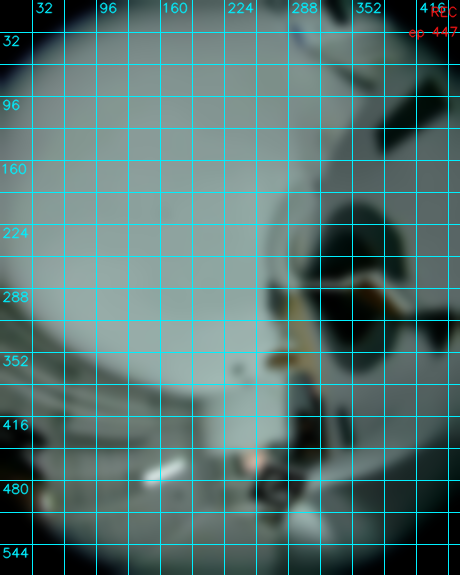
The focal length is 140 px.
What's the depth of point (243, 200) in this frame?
around 409 millimetres
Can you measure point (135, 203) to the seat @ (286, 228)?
around 443 millimetres
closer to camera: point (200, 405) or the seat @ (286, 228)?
the seat @ (286, 228)
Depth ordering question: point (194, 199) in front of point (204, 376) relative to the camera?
yes
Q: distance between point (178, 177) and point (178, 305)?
around 535 millimetres
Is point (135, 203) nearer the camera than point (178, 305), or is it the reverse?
point (135, 203)
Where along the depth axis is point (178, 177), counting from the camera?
around 321 millimetres
